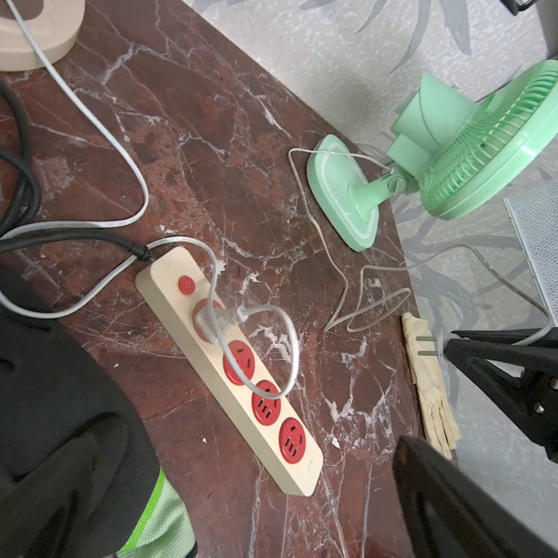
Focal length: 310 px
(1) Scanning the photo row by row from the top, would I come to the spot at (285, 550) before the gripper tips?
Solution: No.
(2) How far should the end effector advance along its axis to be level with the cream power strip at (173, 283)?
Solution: 167 millimeters.
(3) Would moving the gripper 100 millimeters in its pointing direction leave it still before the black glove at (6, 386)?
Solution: No.
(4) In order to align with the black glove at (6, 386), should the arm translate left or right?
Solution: Left.
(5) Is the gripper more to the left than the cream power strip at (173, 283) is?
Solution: No.
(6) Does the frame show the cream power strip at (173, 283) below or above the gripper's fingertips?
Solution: Above.
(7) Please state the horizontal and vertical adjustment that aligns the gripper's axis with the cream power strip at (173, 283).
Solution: 58 millimeters to the left, 34 millimeters down.
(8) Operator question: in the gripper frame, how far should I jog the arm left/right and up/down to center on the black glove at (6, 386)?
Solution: 136 millimeters to the left, 44 millimeters down.
